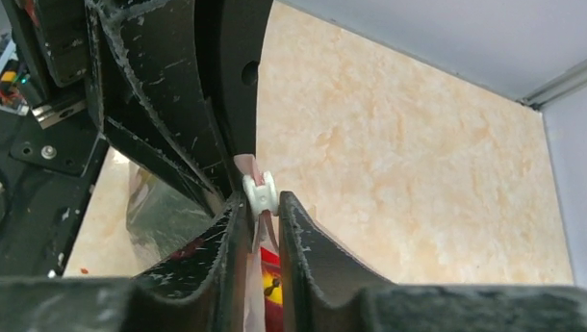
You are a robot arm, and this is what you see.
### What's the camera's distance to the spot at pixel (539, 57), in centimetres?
75.2

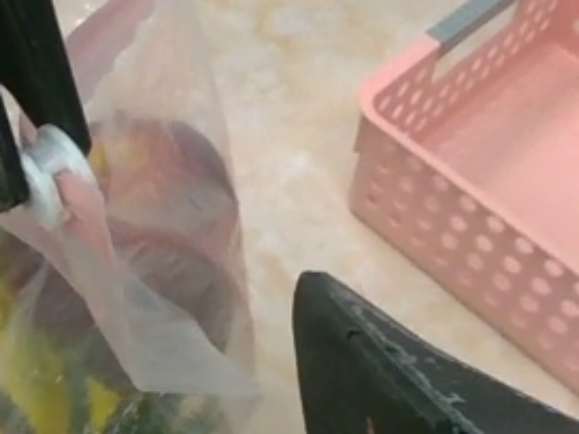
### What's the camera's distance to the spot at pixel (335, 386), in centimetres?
12.8

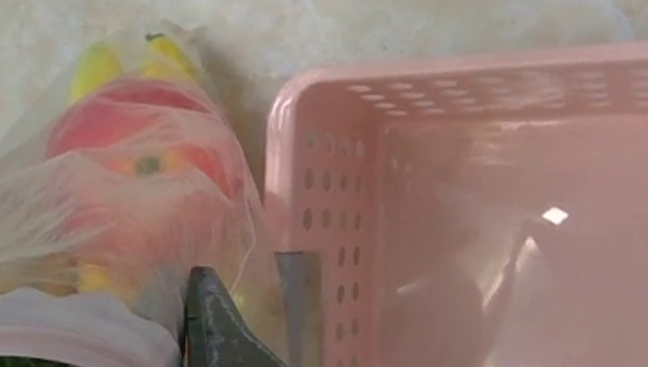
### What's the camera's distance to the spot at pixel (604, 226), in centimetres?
31.4

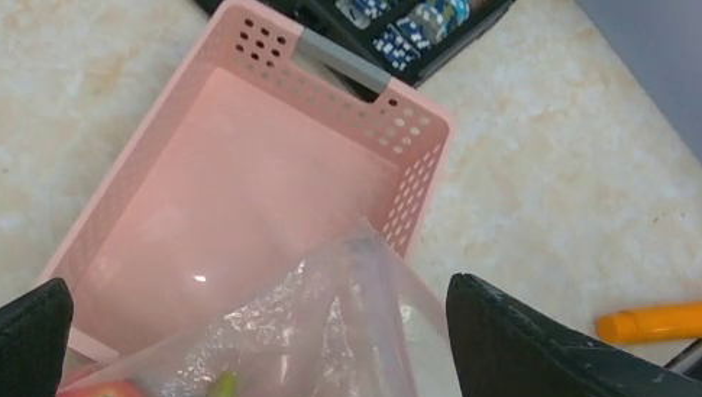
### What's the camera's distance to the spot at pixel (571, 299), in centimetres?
59.6

